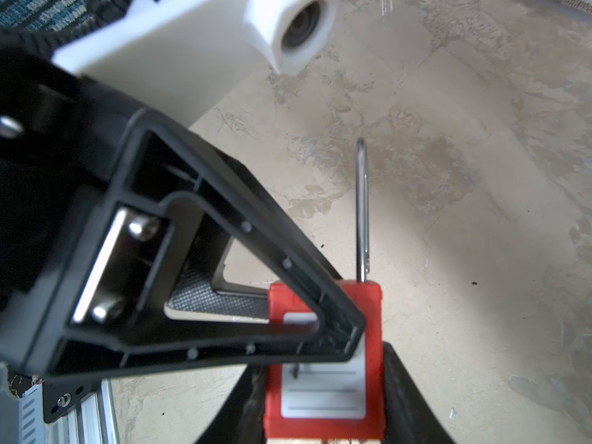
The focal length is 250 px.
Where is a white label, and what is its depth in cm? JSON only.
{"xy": [325, 393], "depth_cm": 7.7}
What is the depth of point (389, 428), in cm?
6.1
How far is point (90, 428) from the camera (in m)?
0.28
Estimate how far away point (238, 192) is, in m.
0.07
